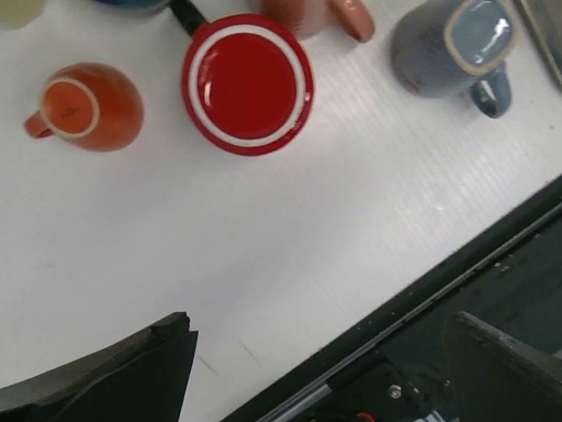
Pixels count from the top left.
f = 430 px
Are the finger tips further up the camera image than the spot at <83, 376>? Yes.
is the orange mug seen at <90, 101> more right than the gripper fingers no
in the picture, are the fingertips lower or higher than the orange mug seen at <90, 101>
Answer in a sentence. In the picture, the fingertips appear lower than the orange mug seen at <90, 101>.
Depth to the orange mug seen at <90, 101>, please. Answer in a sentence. The depth is 28.1 centimetres.
